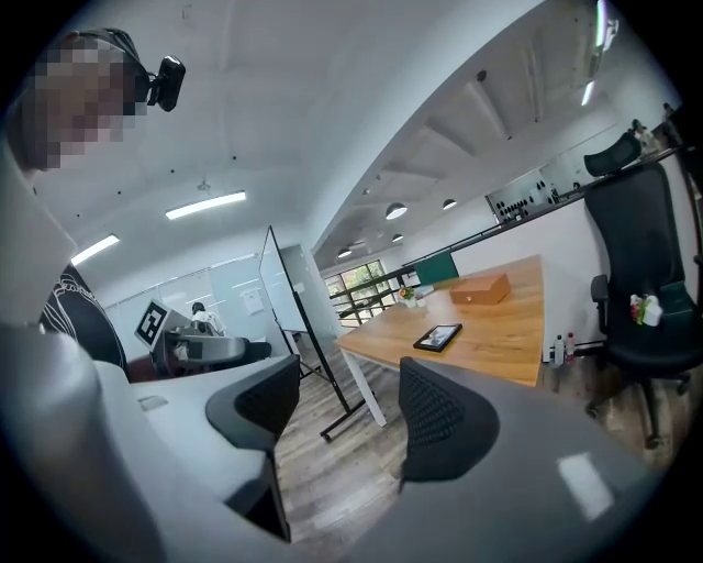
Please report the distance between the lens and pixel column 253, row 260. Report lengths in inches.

Roughly 124.0 in.

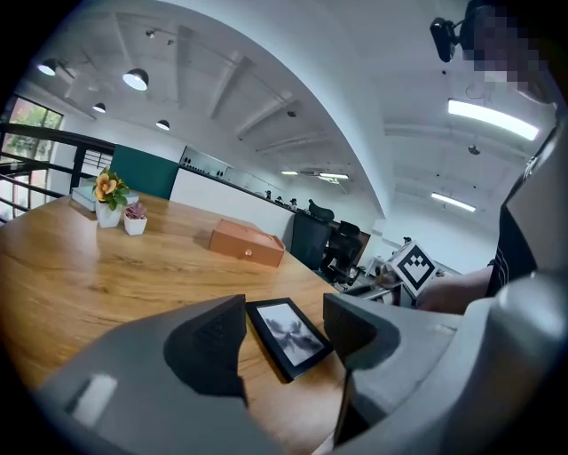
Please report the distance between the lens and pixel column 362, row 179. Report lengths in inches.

Roughly 90.5 in.

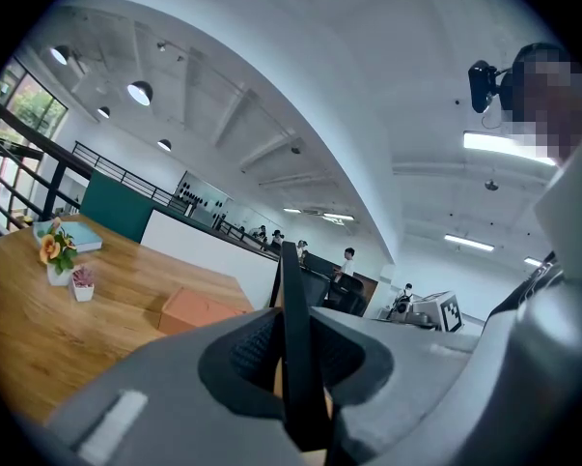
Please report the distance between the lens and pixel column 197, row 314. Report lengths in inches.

Roughly 12.7 in.

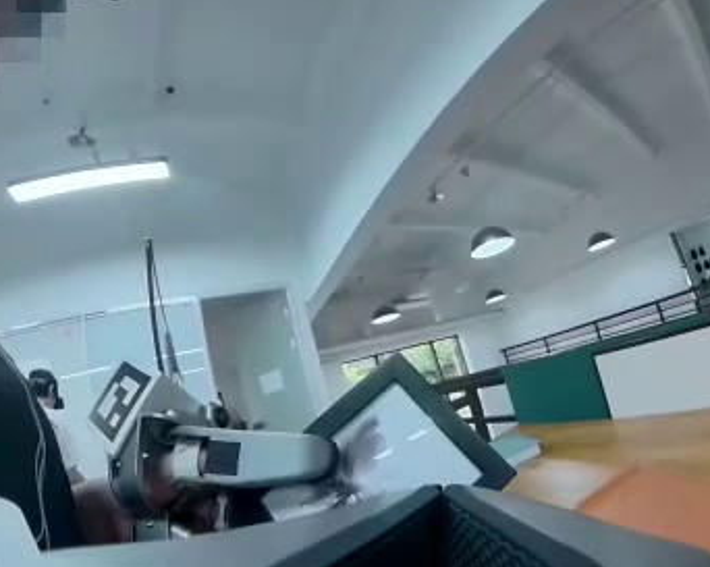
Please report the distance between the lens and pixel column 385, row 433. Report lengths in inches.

Roughly 7.1 in.

